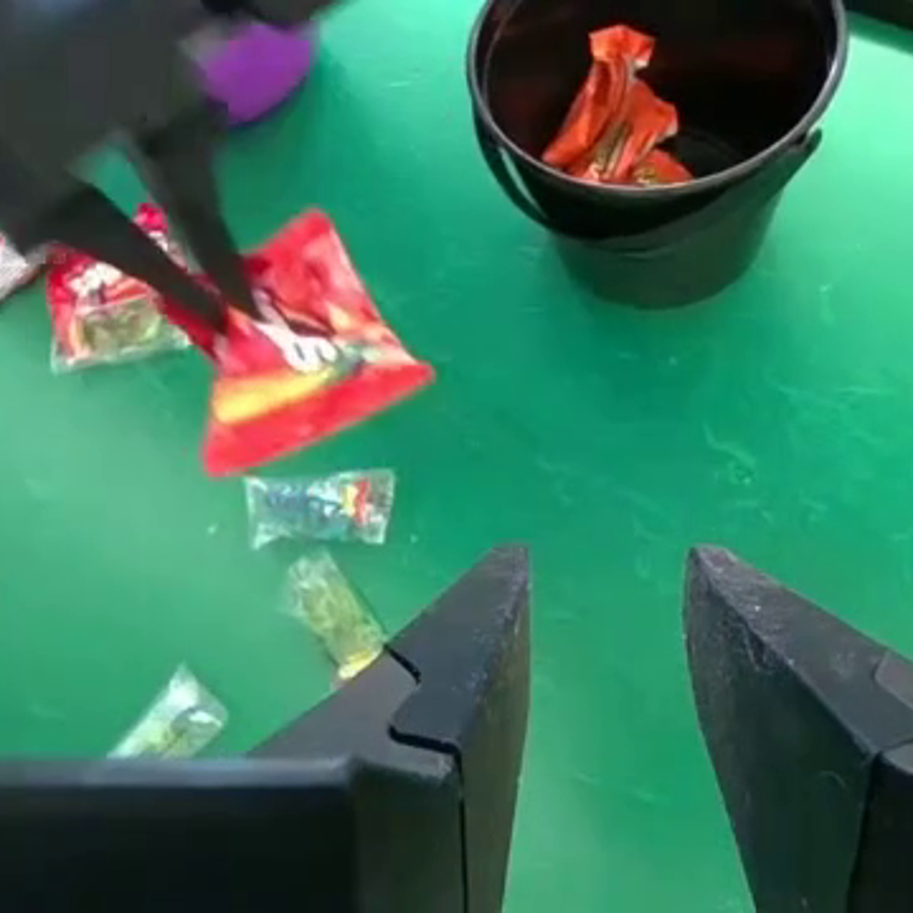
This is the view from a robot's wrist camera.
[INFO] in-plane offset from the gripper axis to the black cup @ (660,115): right: 45 millimeters and up: 68 millimeters
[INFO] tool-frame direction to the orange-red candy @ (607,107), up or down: up
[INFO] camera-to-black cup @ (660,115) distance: 408 millimeters
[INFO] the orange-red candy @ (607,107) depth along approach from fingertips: 324 millimeters
